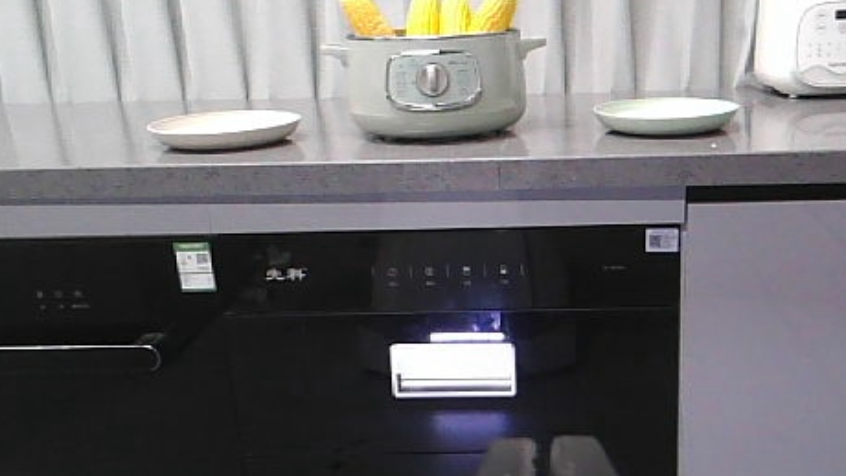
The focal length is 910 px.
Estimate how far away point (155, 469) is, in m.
1.236
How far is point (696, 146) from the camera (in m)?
1.138
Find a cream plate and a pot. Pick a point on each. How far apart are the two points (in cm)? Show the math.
Cream plate: pixel (629, 122), depth ≈ 124.0 cm
Pot: pixel (445, 85), depth ≈ 121.6 cm
Difference in the image plane ≈ 25.2 cm
Depth difference = 124.0 − 121.6 = 2.4 cm
Total distance = √(difference in the image plane² + depth difference²) = √(25.2² + 2.4²) = 25.3 cm
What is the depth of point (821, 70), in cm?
144.3
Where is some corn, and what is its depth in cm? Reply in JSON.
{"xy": [495, 13], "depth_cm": 136.3}
